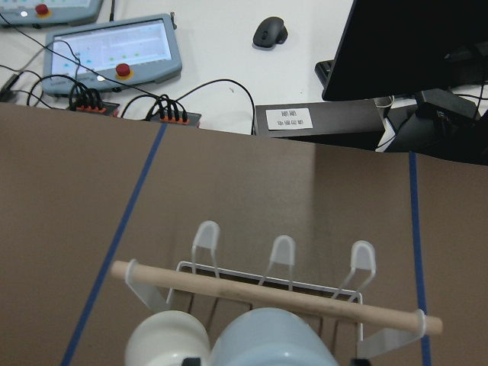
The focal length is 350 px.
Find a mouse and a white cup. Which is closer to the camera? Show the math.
Mouse: pixel (271, 32), depth ≈ 77.6 cm
White cup: pixel (171, 335), depth ≈ 25.1 cm
Depths: 25.1 < 77.6
Answer: white cup
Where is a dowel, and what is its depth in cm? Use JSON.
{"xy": [197, 284], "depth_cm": 25.2}
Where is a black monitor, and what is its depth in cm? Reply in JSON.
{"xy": [402, 47], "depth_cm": 51.1}
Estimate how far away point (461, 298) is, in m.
0.428
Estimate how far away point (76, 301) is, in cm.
40.2
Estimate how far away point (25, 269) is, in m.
0.417
